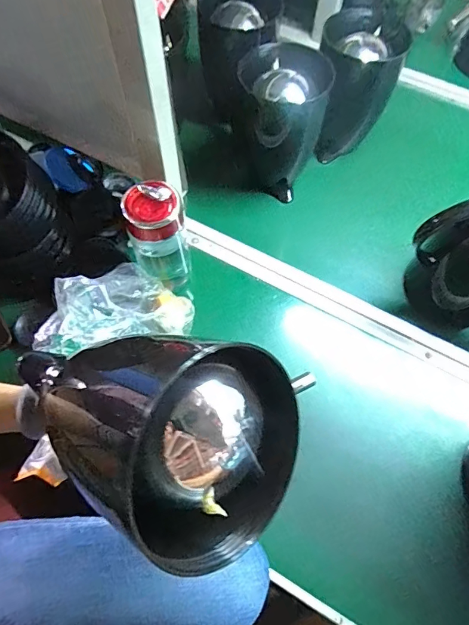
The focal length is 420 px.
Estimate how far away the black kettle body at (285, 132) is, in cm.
65.9
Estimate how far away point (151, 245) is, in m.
0.516
